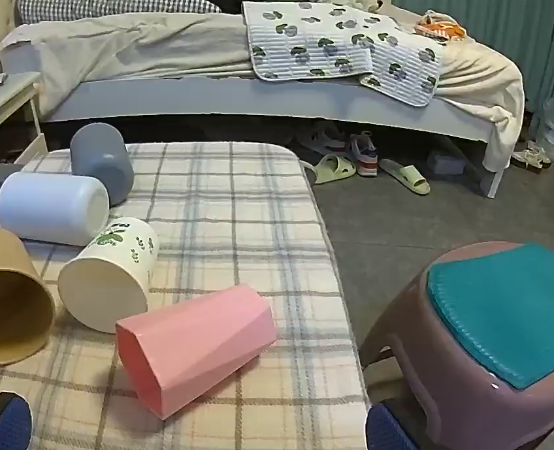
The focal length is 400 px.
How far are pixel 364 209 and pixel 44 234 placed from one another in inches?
46.93

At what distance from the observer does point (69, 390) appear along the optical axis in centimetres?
24.0

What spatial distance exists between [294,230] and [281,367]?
16.8 cm

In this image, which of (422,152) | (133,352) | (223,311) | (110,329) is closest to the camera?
(133,352)

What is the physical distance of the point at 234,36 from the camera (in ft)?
3.990

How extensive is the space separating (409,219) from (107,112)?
1.116 m

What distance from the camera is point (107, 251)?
0.266 meters

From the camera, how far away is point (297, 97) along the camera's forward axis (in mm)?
1315

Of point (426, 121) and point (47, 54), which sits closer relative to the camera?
point (47, 54)

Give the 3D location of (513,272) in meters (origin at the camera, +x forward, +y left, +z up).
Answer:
(0.477, -0.324, -0.050)

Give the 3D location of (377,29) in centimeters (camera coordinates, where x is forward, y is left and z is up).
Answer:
(126.0, -37.1, 68.2)

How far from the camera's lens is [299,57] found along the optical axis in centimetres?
124.1

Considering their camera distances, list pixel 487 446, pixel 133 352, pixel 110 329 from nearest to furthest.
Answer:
pixel 133 352 → pixel 110 329 → pixel 487 446

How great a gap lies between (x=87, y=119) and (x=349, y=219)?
1.022 meters

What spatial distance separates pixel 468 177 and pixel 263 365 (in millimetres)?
1745

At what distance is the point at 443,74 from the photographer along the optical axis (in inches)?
50.53

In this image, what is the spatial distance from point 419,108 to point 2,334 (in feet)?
4.647

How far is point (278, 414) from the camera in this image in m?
0.250

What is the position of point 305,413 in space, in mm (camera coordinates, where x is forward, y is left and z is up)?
(252, -23, -126)

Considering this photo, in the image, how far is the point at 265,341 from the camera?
26.5 centimetres

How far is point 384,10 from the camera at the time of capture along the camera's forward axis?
1914 millimetres

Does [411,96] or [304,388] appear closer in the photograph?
[304,388]

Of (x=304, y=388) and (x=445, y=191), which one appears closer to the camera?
(x=304, y=388)
